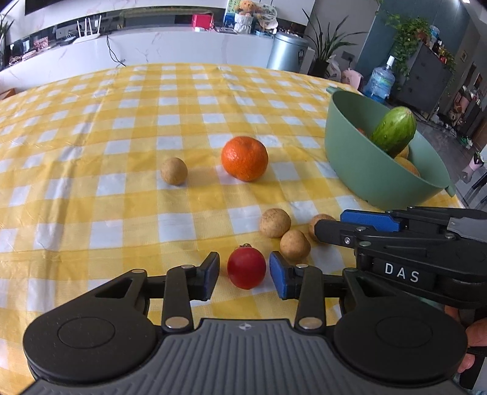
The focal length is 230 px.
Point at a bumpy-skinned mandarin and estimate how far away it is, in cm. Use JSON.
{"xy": [245, 158], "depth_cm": 20.7}
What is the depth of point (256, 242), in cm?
19.2
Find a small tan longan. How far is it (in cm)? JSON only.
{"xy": [174, 171], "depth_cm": 19.9}
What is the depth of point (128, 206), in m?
0.187
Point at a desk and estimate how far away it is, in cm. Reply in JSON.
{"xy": [91, 170], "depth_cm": 20.1}
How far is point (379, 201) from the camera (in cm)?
23.0
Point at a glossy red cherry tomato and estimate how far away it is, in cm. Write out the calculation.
Location: (246, 267)
Edge pixels: (234, 284), (258, 250)
Size in the image = √((258 − 234)² + (284 − 250)²) = 42 px
Real size ≈ 3.0 cm
Depth = focal length × real size / size in the image = 230 × 3.0 / 42 = 16.4 cm
